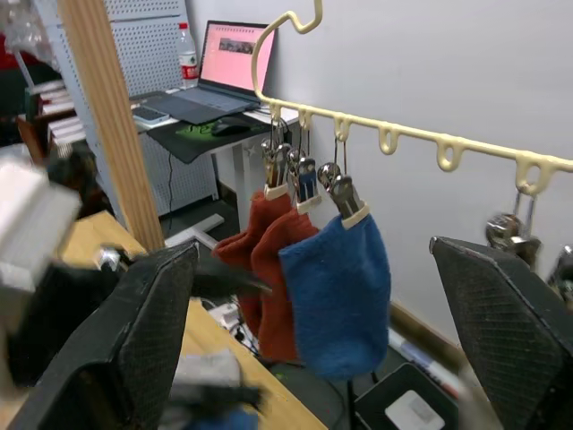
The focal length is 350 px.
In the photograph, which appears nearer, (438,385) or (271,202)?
(271,202)

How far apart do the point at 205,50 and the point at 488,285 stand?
142.2 cm

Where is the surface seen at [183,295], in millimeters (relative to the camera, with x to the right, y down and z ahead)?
(-28, 22, 93)

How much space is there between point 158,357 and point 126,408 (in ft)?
0.04

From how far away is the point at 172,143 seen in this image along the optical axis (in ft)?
3.04

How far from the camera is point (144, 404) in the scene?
69mm

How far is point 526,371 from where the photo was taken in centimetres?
6.6

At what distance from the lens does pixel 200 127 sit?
1014 millimetres

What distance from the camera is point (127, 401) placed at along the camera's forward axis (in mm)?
64

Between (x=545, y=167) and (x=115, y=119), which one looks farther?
(x=115, y=119)

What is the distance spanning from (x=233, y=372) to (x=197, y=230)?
1209 millimetres

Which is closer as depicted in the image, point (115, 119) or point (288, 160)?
point (288, 160)

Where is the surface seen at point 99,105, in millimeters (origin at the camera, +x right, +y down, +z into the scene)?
(-245, -138, 451)

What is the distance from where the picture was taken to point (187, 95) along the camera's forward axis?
4.050 ft

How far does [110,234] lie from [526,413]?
57.7 cm

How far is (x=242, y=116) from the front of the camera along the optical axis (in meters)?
1.09

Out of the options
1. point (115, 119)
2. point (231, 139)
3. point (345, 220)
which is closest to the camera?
point (345, 220)

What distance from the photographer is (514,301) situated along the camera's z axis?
69 millimetres

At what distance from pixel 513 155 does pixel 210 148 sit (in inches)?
31.80

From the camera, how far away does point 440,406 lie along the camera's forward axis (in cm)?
90.1

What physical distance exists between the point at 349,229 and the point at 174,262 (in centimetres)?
20.4

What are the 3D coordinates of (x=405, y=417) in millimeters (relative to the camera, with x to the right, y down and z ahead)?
(299, 524, 883)

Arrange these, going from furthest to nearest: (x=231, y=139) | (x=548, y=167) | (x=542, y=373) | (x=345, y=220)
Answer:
(x=231, y=139) → (x=345, y=220) → (x=548, y=167) → (x=542, y=373)
